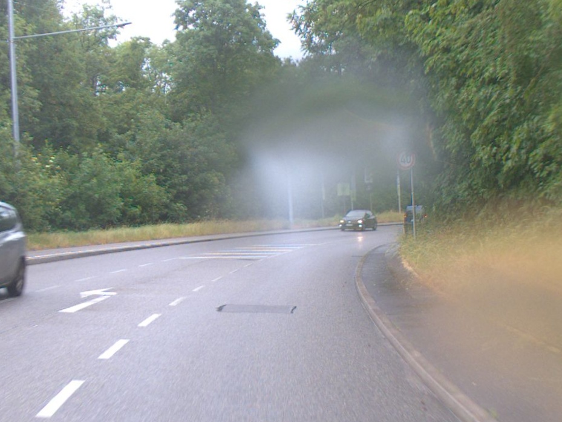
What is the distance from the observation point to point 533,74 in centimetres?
1539

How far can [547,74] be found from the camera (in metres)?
15.4

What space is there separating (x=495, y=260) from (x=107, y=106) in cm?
5635

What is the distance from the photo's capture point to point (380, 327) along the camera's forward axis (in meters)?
13.6

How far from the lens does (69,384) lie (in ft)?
28.5

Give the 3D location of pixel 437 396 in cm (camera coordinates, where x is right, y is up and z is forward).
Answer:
(138, -156, 870)

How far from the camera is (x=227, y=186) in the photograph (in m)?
67.3

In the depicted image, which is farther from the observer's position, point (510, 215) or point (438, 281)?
point (510, 215)

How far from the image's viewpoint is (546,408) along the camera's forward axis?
737 cm

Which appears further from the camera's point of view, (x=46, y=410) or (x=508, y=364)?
(x=508, y=364)

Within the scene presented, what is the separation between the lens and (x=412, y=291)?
17926 mm

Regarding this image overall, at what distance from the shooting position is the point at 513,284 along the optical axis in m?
13.2

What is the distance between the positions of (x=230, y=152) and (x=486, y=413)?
6285 centimetres

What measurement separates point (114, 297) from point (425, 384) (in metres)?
9.40

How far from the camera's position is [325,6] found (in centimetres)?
2365

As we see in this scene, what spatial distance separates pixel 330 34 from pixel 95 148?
4297cm

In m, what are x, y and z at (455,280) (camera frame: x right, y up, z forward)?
(2.81, -1.07, 16.02)

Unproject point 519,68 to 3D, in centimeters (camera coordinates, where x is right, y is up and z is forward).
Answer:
(368, 210, 1533)

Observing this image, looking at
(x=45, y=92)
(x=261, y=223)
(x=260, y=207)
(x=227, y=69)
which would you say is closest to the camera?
(x=45, y=92)

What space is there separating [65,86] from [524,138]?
48.1 m

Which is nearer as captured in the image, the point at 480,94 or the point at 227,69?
the point at 480,94

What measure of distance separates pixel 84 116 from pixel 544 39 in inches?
2071

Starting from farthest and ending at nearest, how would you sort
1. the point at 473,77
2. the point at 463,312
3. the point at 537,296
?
the point at 473,77, the point at 463,312, the point at 537,296
